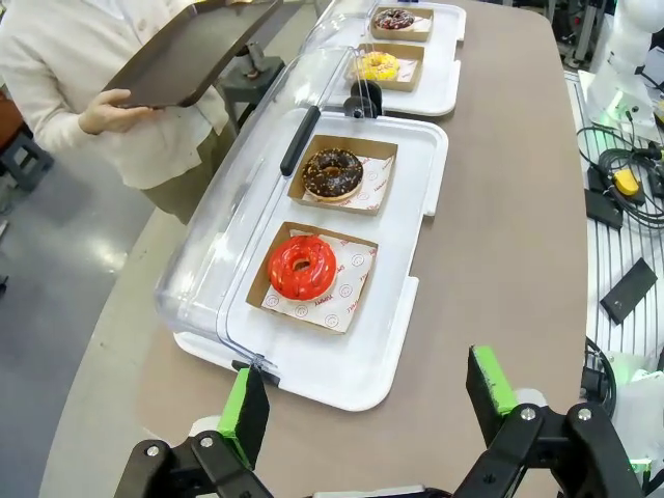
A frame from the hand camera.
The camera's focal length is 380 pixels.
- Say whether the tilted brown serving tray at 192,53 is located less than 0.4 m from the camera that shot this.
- no
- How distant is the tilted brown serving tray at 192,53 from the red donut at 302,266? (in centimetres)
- 38.6 cm
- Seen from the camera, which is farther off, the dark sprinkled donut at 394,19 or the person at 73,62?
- the dark sprinkled donut
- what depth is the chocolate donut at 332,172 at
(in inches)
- 21.9 in
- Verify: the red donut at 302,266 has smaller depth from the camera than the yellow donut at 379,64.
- yes
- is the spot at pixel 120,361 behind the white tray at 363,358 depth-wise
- yes
